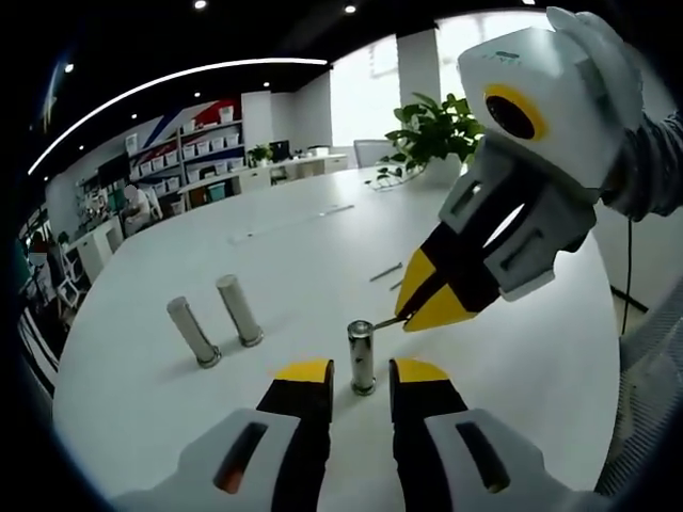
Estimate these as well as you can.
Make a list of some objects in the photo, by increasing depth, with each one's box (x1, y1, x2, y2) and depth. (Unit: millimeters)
1. silver metal cylinder: [347, 320, 376, 396], 111 mm
2. silver metal cylinder: [166, 297, 221, 368], 150 mm
3. silver metal cylinder: [216, 274, 264, 347], 152 mm
4. green potted plant: [378, 93, 483, 186], 640 mm
5. gray office chair: [354, 139, 396, 167], 1529 mm
6. green potted plant: [248, 144, 273, 166], 2701 mm
7. black computer monitor: [270, 141, 291, 162], 3085 mm
8. white storage bin: [182, 144, 195, 160], 3206 mm
9. white storage bin: [166, 177, 180, 192], 3277 mm
10. white storage bin: [219, 106, 234, 124], 3406 mm
11. white storage bin: [225, 132, 239, 147], 3722 mm

